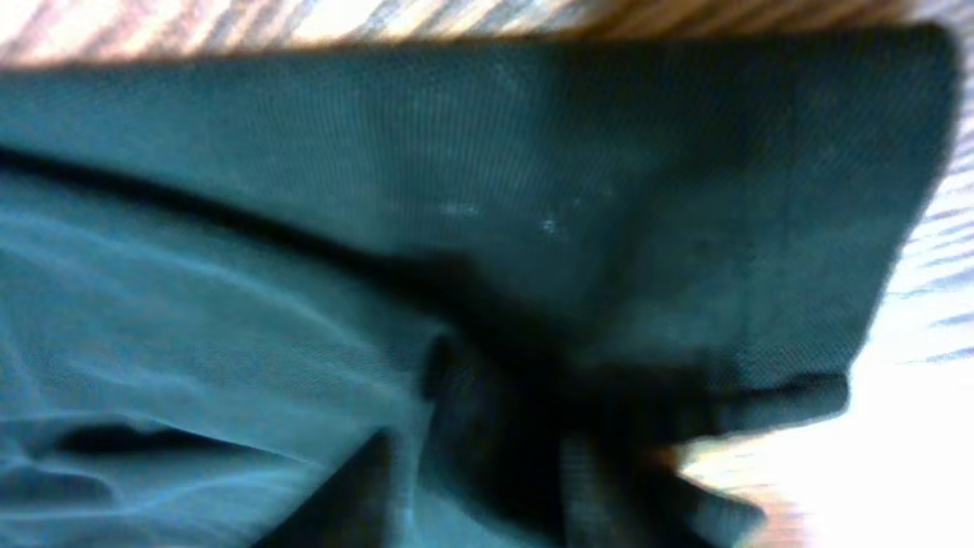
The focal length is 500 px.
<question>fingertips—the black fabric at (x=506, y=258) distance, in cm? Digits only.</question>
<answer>3.8</answer>
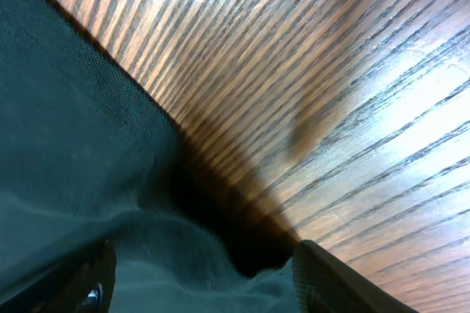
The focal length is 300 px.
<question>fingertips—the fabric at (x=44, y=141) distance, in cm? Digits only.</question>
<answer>9.0</answer>
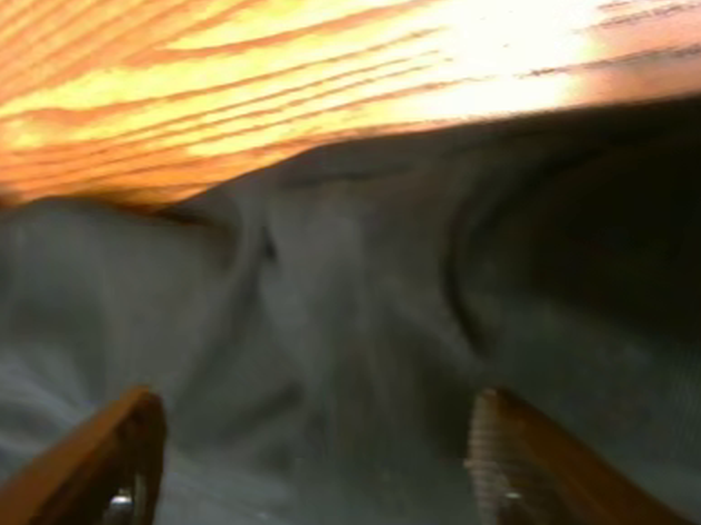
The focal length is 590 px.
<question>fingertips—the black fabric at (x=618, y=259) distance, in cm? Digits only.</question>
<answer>7.3</answer>
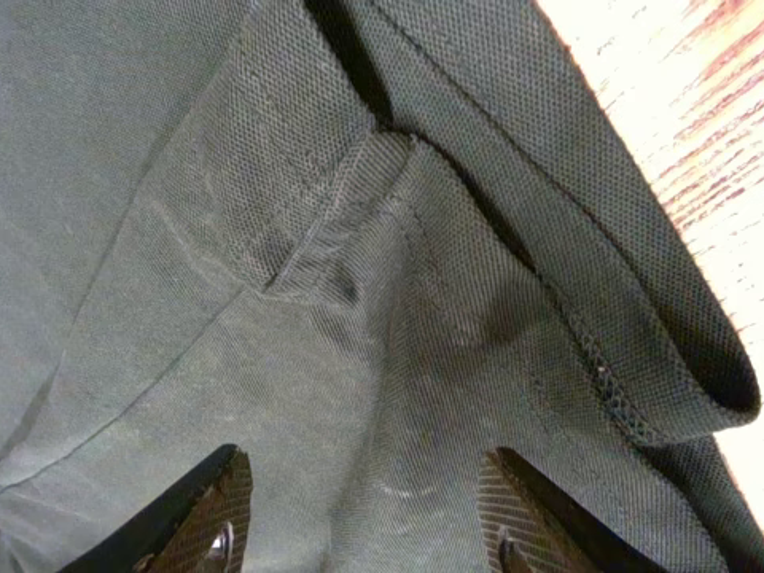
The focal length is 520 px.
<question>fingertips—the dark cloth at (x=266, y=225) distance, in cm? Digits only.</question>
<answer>6.2</answer>
